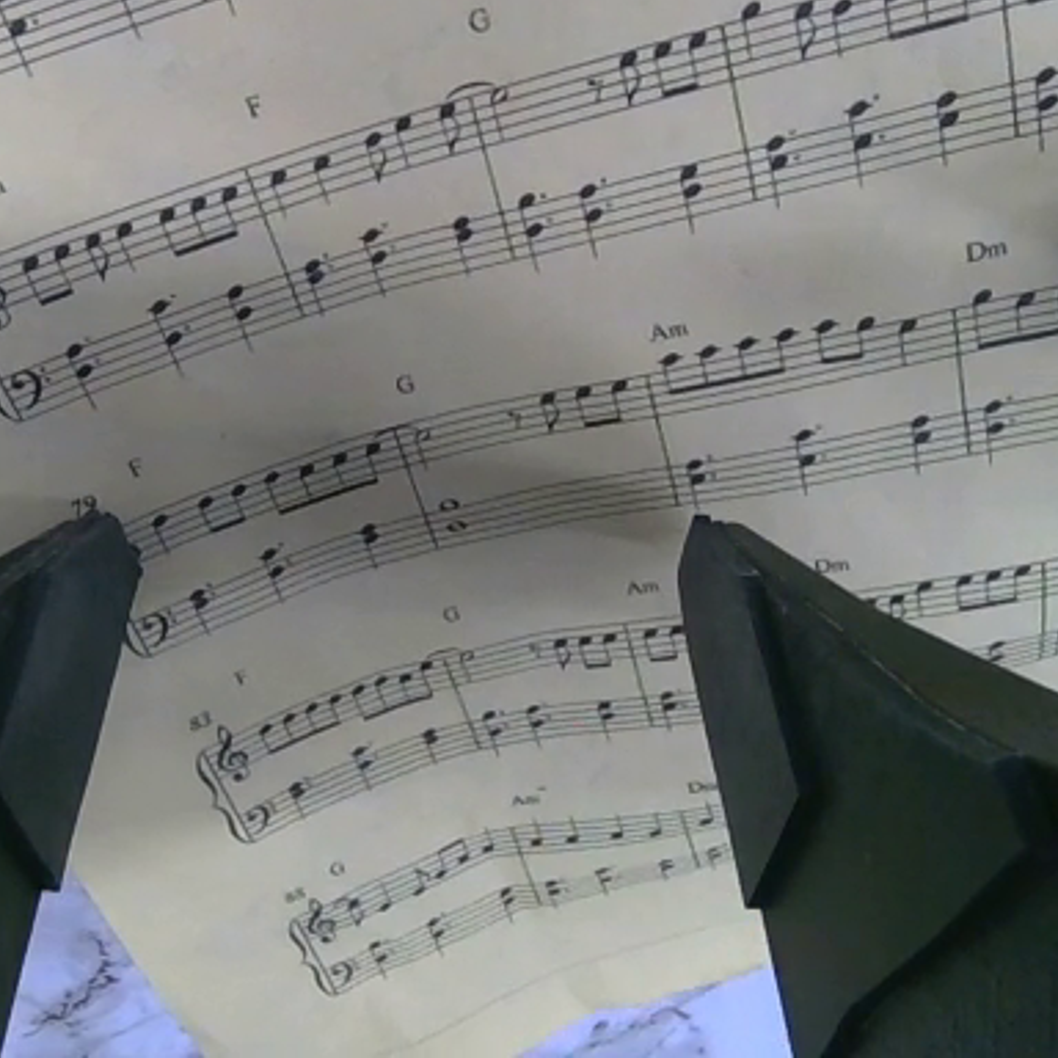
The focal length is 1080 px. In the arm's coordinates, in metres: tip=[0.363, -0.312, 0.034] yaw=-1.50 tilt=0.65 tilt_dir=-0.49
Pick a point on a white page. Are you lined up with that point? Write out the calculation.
White page: at (781, 141)
Spot straight below the gripper: (368, 505)
Offset right in the picture ≈ 0.053 m
Offset up in the picture ≈ 0.053 m
Picture right, in the arm's axes = (cos(yaw), sin(yaw)) = (cos(-1.50), sin(-1.50)) = (0.071, -0.997)
Picture up, in the arm's axes = (-sin(yaw), cos(yaw)) = (0.997, 0.071)
Move = offset right · picture right + offset up · picture up = 0.053 · (0.071, -0.997) + 0.053 · (0.997, 0.071) = (0.057, -0.049) m
Target = tip + move = (0.363, -0.312) + (0.057, -0.049) = (0.420, -0.361) m
Distance to move = √(0.057² + (-0.049)²) = 0.075 m
Lined up (within 0.02 m)? 0.075 ≥ 0.02, so no
